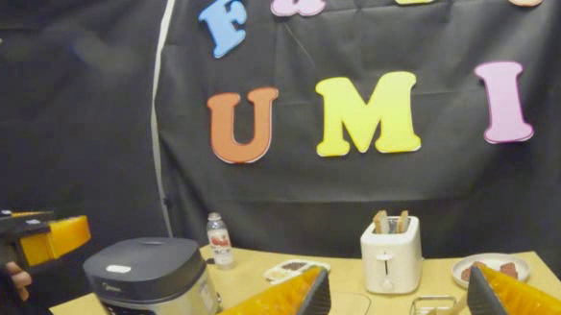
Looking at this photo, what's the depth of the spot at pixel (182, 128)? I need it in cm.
127.8 cm
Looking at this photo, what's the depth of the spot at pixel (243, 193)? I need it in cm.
117.2 cm
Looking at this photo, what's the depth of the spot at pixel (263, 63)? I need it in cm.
115.1 cm
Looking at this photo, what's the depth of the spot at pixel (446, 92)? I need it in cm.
86.1 cm
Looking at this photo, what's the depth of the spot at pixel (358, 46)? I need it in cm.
100.8 cm
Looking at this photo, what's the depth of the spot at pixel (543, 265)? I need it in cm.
52.9 cm
